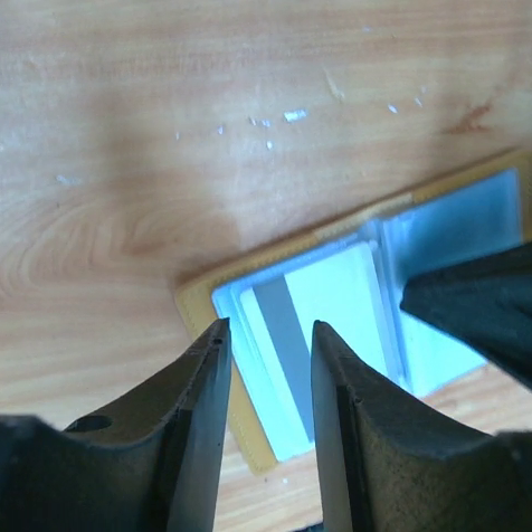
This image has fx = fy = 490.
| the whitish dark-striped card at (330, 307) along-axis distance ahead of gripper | 3.6 cm |
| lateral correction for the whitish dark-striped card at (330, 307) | right |
